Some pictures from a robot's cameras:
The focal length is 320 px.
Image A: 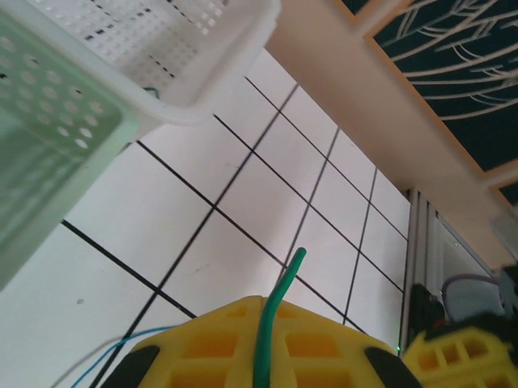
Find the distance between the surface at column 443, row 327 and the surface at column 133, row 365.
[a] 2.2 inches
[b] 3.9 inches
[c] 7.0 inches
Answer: c
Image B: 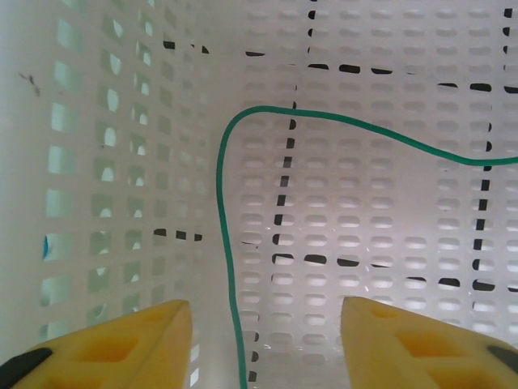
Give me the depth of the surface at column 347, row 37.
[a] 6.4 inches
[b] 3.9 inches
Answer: a
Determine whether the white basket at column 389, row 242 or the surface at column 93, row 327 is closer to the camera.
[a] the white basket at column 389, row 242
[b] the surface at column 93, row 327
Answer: b
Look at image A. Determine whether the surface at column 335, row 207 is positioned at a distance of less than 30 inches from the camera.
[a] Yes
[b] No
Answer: a
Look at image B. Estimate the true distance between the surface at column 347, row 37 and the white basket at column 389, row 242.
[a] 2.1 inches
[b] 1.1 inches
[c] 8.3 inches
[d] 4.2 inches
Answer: d
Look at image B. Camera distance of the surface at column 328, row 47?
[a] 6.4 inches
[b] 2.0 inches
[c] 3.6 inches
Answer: a
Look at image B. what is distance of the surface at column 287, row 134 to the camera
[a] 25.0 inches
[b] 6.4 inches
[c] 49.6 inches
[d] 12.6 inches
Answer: b
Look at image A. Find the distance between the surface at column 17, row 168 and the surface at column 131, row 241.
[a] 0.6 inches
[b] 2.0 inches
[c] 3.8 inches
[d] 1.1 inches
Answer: c
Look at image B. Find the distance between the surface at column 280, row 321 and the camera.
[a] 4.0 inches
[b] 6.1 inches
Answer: b
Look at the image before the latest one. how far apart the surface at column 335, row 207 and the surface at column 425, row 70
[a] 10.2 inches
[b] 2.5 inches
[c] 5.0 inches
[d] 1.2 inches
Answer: a
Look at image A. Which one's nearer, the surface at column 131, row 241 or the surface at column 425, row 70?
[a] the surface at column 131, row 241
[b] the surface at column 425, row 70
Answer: a
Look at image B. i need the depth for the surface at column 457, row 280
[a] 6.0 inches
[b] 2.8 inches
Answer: a
